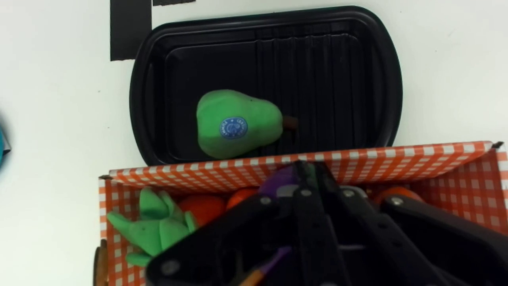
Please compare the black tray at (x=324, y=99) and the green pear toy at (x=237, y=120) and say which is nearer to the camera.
The green pear toy.
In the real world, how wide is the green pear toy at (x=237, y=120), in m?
0.049m.
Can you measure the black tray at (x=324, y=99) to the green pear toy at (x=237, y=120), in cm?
10.0cm.
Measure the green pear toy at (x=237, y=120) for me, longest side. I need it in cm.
9.5cm.
